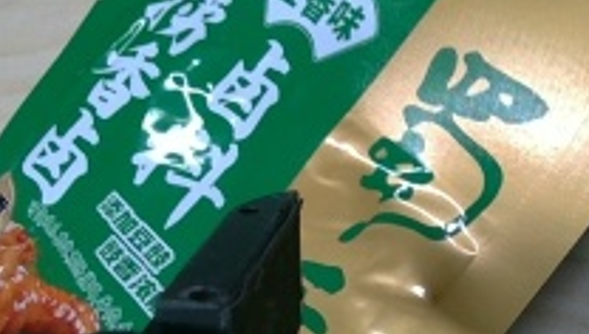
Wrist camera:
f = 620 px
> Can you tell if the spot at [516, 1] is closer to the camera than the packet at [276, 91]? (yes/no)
Yes
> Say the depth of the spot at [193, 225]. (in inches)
Its depth is about 6 in.
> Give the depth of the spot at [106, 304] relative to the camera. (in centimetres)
16 cm, roughly.
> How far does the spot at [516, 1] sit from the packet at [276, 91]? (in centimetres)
Roughly 6 cm.
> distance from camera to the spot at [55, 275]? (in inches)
Roughly 7 in.
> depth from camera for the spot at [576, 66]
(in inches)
Roughly 5 in from the viewpoint.
